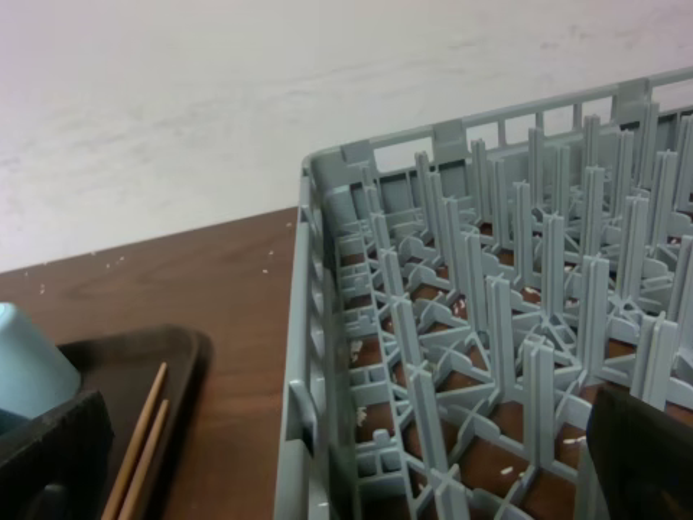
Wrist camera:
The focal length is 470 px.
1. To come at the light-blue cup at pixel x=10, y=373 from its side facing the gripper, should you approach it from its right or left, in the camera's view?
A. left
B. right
B
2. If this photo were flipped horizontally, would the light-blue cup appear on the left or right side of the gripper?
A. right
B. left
A
